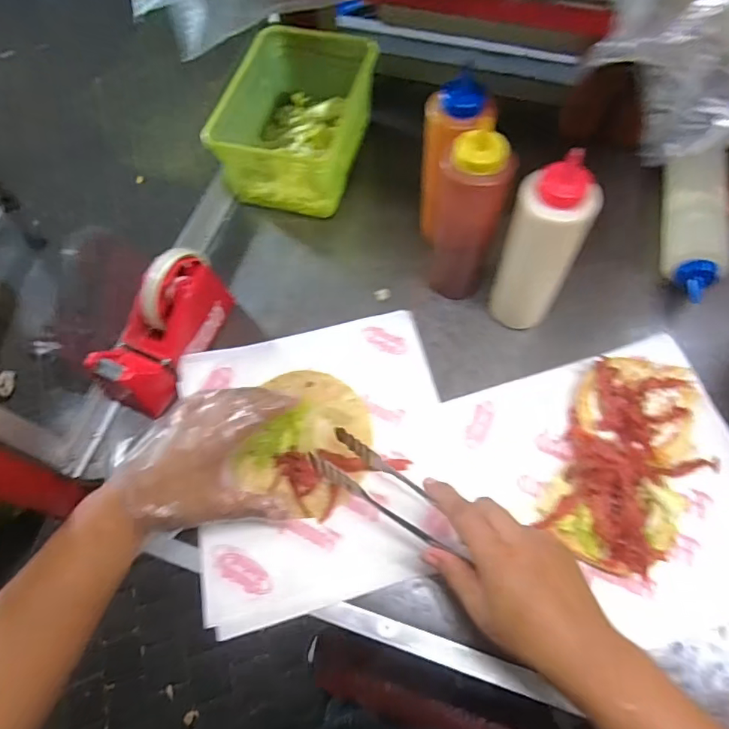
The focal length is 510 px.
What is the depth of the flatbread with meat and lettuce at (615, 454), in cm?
47.0
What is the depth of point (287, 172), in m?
0.596
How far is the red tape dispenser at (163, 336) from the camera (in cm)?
51.8
